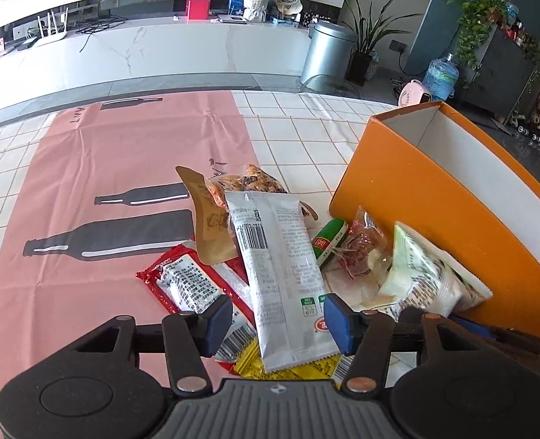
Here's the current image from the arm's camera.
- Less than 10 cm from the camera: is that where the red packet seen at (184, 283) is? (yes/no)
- no
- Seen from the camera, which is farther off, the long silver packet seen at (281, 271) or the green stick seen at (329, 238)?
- The green stick sits farther back.
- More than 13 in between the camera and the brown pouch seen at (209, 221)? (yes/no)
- no
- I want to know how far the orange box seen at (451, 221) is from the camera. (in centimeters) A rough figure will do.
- Somewhere near 19 cm.
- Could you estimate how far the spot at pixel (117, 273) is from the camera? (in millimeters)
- About 205 mm from the camera.
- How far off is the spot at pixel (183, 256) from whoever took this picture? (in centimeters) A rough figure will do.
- That's 20 cm.
